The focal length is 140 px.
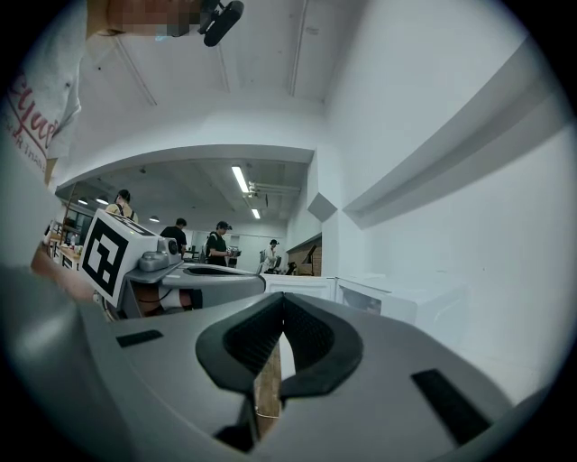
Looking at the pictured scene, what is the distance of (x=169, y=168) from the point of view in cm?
333.1

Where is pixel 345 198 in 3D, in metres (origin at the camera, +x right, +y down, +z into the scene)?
(0.436, -0.201, 0.960)

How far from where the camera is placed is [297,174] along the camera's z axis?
11.080 feet

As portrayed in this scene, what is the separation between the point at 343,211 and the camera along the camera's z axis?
1018 mm

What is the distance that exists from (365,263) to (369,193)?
50.4cm

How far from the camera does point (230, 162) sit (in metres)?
3.309

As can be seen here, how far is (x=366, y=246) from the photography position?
0.905 metres

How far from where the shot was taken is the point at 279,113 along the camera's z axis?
137.2 cm

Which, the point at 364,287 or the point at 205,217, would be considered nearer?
the point at 364,287

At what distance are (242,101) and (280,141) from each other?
0.979 m

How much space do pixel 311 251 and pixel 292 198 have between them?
313.0 cm

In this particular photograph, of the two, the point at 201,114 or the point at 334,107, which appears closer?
the point at 334,107

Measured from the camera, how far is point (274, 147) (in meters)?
1.260

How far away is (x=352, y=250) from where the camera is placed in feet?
3.102

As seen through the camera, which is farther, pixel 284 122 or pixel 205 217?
pixel 205 217

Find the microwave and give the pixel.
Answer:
(380, 303)

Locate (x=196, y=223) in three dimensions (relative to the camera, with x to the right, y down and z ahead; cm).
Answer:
(-392.5, -11.2, 523.5)

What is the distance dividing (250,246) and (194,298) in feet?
18.491
